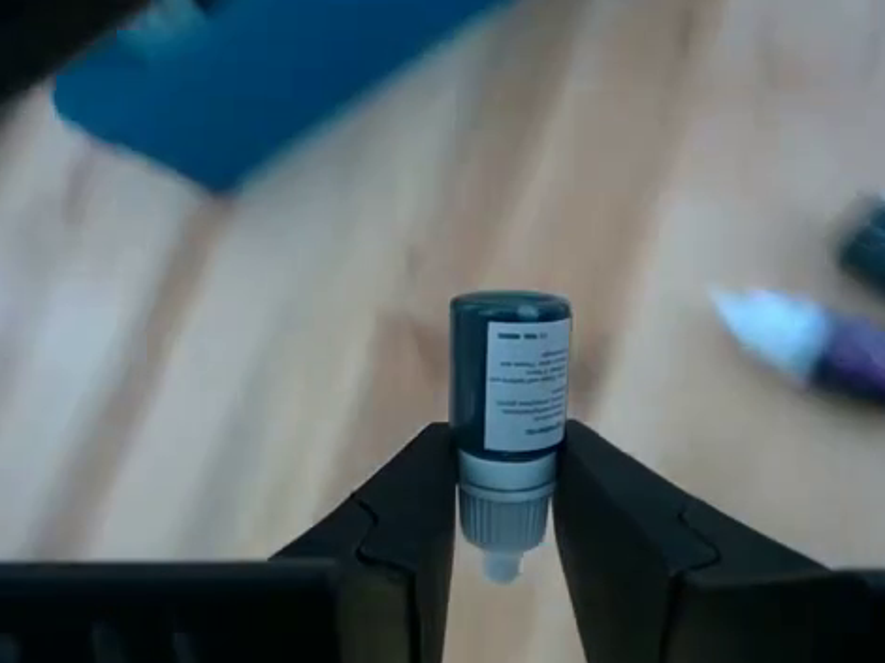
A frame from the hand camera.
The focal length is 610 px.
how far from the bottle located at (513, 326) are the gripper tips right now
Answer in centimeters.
3.0 centimeters
